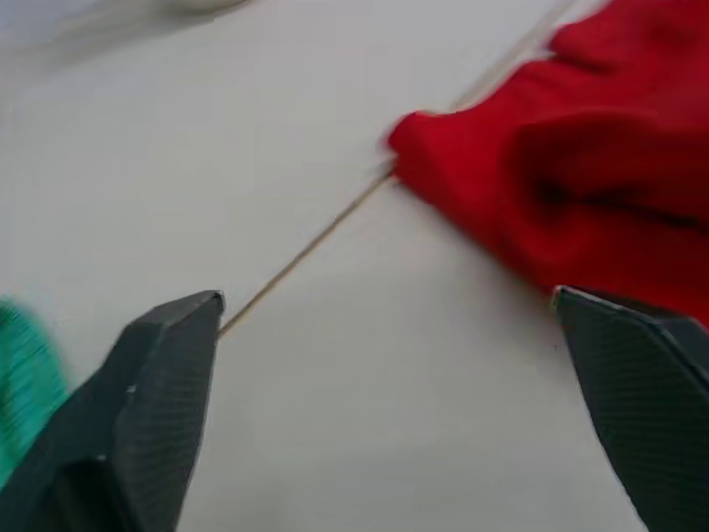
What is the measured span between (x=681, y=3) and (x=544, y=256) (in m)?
0.181

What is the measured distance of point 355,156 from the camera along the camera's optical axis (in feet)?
0.694

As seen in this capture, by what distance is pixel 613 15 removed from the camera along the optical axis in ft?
0.806

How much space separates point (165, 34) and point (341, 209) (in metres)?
0.262

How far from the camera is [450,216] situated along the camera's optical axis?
0.178 metres

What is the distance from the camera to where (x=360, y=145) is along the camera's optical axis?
0.216 metres

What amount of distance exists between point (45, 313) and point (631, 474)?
0.612 ft

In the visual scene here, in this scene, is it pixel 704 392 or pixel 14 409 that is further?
pixel 14 409

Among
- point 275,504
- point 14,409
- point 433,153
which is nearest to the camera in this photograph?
point 275,504

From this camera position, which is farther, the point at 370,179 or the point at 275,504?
the point at 370,179

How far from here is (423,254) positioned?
169 millimetres

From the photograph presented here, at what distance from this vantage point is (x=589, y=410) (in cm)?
8.9

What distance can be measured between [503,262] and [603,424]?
80mm

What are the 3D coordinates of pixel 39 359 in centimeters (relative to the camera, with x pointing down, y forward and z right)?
(3.0, 15.3, -10.1)

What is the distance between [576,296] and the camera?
94 millimetres

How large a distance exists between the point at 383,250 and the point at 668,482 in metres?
0.116

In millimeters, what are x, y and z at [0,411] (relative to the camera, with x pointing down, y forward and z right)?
(43, 142, -105)

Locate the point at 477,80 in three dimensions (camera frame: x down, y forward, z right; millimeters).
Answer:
(-88, 236, 58)

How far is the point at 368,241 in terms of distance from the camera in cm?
17.9

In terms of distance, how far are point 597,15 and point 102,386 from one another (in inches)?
11.09

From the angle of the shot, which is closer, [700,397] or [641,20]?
[700,397]

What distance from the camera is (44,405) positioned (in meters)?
0.141

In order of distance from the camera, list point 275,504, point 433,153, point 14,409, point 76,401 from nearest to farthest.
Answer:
point 76,401
point 275,504
point 14,409
point 433,153
